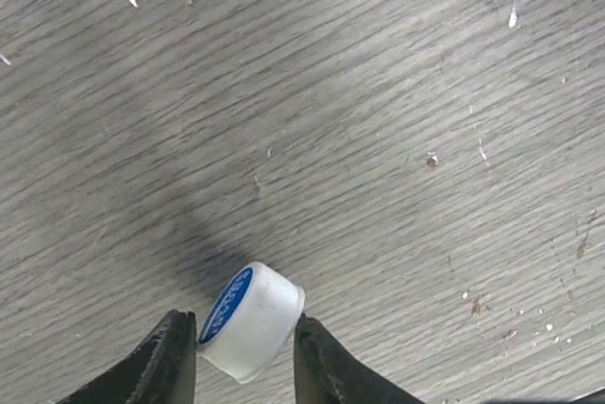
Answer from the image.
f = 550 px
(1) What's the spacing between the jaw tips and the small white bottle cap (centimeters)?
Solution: I estimate 1.0 cm.
